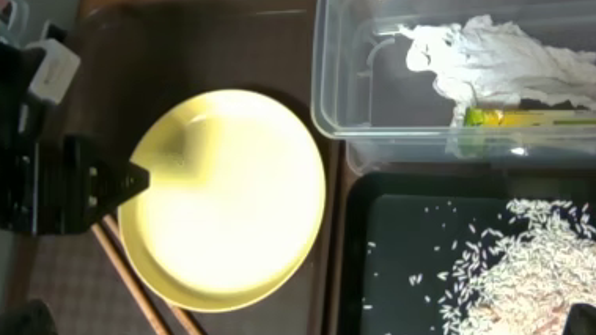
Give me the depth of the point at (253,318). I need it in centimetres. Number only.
40.5
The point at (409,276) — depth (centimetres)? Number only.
38.1
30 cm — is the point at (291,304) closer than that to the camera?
No.
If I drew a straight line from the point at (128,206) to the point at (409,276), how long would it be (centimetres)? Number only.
25.0
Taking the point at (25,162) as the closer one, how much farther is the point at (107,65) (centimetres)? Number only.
18.7
